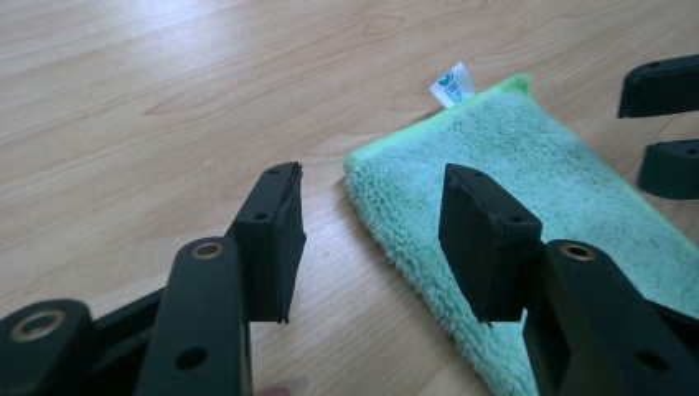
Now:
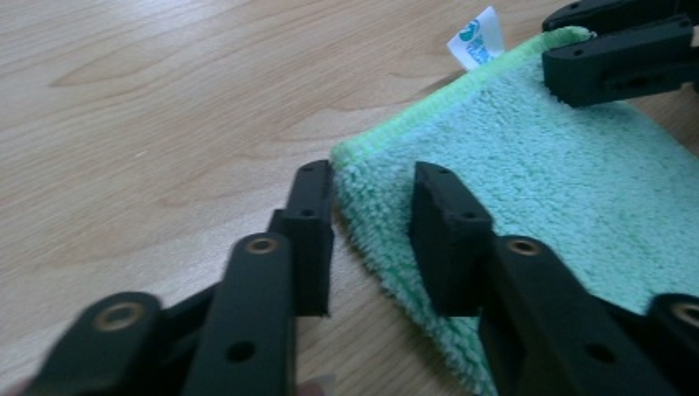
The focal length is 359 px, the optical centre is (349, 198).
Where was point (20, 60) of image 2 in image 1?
[123, 96]
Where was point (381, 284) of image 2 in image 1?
[380, 257]
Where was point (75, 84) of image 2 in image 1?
[160, 113]
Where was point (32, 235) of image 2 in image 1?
[136, 215]
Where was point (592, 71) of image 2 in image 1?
moved
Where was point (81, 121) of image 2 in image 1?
[166, 138]
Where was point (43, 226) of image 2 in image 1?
[143, 210]
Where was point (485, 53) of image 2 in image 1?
[460, 95]
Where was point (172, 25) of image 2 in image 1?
[227, 71]
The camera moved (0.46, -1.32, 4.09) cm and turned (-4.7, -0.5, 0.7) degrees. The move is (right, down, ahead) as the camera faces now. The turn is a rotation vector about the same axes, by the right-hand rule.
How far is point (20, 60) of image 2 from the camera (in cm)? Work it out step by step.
In image 1: (123, 96)
Lens distortion: small
Corrected for the turn = (123, 96) rotated by (4.7, 0.5, -0.7) degrees = (120, 67)
Shift in x = 120 - 20 = 100 px
Pixels from centre = 120 - 349 = -229 px
Depth = (focal length * move right - pixels from centre * move ahead) / shift = (359 * 0.46 - (-229) * 4.09) / 100 = (165.14 - (-936.61)) / 100 = 1101.75 / 100 = 11.0 cm
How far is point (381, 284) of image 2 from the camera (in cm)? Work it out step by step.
In image 1: (380, 257)
Lens distortion: small
Corrected for the turn = (380, 257) rotated by (4.7, 0.5, -0.7) degrees = (383, 227)
Shift in y = 227 - 284 = -57 px
Pixels from centre = 227 - 198 = 29 px
Depth = (focal length * move down - pixels from centre * move ahead) / shift = (359 * (-1.32) - 29 * 4.09) / (-57) = (-473.88 - 118.61) / (-57) = -592.49 / (-57) = 10.4 cm
